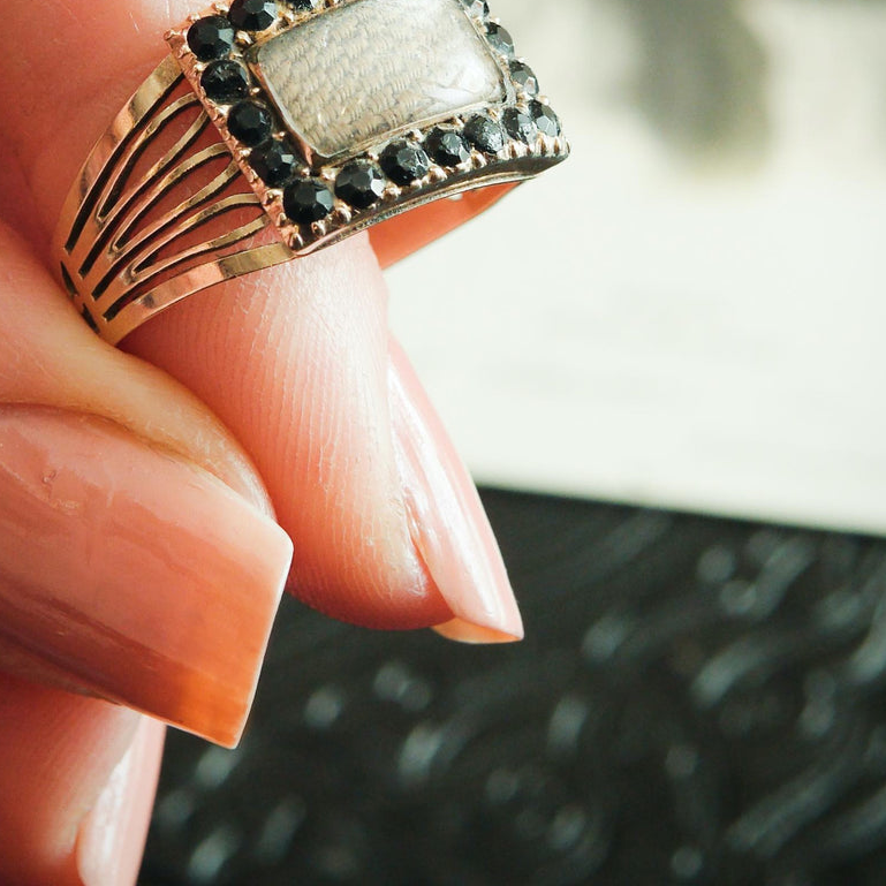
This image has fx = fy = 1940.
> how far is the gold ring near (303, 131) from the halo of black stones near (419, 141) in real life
about 0.4 cm
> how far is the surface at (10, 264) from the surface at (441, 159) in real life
about 1.7 cm
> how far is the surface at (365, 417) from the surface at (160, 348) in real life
about 0.9 cm
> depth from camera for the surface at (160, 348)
about 7.8 cm
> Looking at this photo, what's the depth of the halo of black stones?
about 7.2 cm
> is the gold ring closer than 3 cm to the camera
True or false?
false
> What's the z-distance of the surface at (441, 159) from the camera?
about 7.2 cm
